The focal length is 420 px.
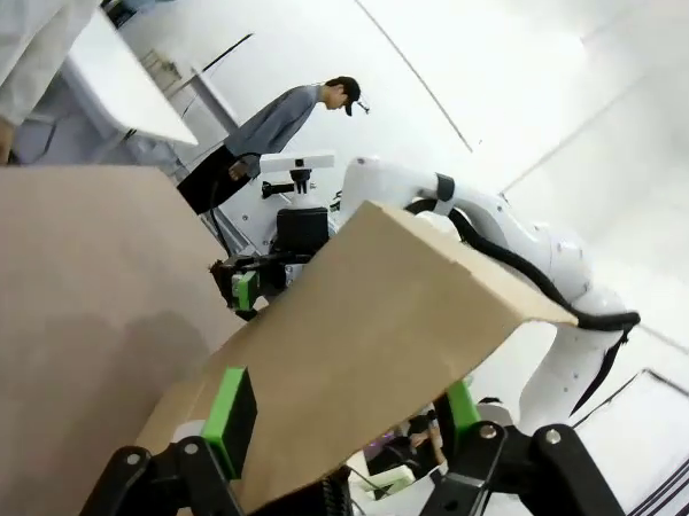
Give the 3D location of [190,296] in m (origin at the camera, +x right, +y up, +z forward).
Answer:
(-0.204, -0.051, 0.523)

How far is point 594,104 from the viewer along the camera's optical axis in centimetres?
389.3

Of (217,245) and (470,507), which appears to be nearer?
(470,507)

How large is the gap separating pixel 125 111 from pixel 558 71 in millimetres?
4483

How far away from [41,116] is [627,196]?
220.03 inches

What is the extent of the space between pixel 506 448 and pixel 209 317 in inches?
19.34

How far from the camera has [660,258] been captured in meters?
3.29

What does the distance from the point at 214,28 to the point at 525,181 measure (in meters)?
3.56

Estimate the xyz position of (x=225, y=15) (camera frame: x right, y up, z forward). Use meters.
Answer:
(-1.173, 2.415, 3.534)

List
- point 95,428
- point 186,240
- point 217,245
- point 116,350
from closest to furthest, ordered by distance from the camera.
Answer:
point 95,428, point 116,350, point 186,240, point 217,245

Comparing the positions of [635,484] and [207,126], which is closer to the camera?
[635,484]

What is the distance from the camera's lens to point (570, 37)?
3675 millimetres

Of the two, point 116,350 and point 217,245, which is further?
point 217,245

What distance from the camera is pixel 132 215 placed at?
20.10 inches

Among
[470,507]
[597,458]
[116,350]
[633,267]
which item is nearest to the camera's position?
[470,507]

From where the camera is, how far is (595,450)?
2.30 meters

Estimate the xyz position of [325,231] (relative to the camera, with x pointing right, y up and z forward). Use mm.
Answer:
(-18, 26, 402)

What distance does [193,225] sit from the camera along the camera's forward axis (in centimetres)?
70.4

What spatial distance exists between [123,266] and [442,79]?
406.6 centimetres

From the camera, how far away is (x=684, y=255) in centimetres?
307.7

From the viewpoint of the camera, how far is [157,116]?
3.150 ft

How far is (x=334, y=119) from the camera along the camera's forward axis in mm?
3890

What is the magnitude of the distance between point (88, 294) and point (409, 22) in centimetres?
422.1
